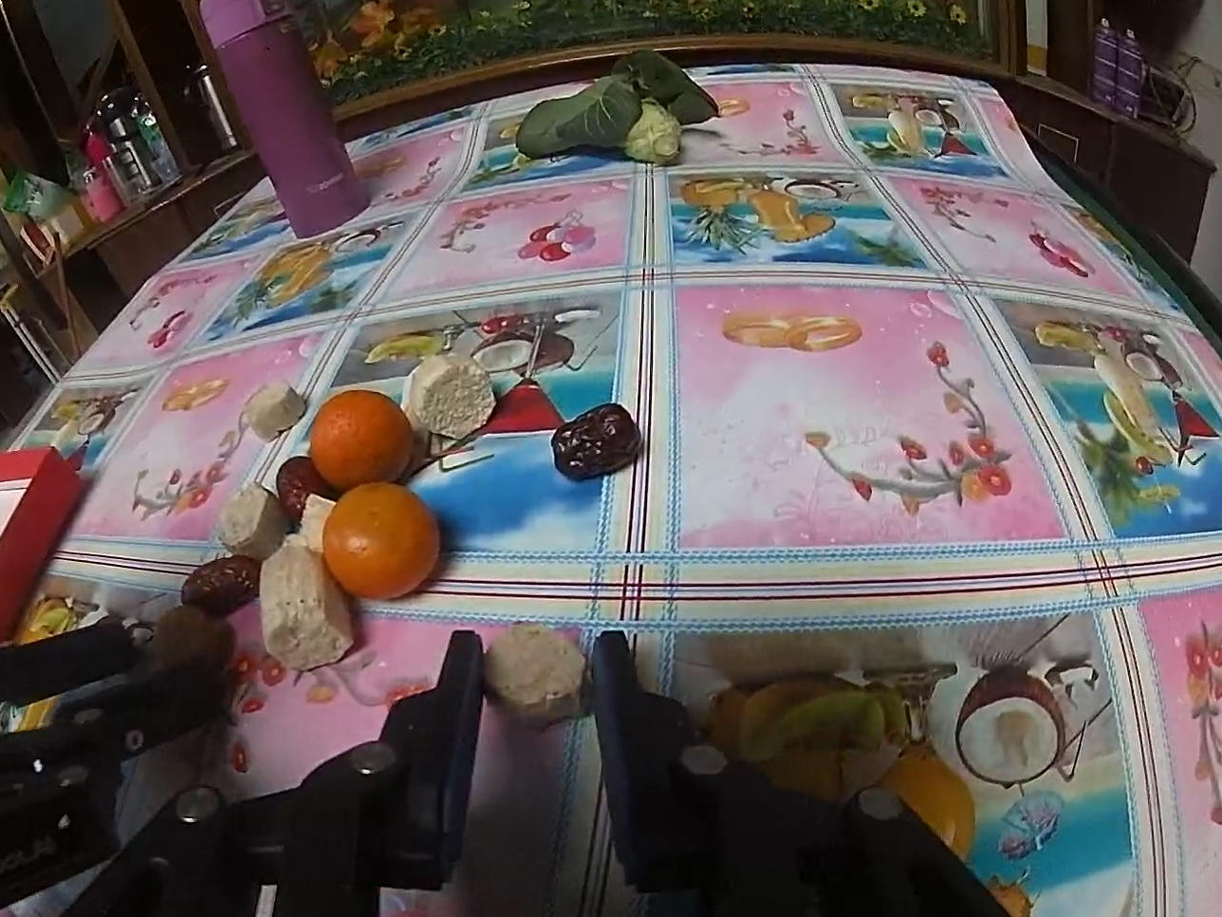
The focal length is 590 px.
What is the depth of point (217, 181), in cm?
114.3
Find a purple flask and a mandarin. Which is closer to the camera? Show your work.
Purple flask: at (263, 56), depth ≈ 27.5 cm
Mandarin: at (379, 527), depth ≈ 14.5 cm
Compare the depths: 14.5 < 27.5
Answer: mandarin
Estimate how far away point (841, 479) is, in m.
0.149
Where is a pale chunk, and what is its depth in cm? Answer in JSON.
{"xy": [305, 617], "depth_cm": 13.6}
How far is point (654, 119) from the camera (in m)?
0.305
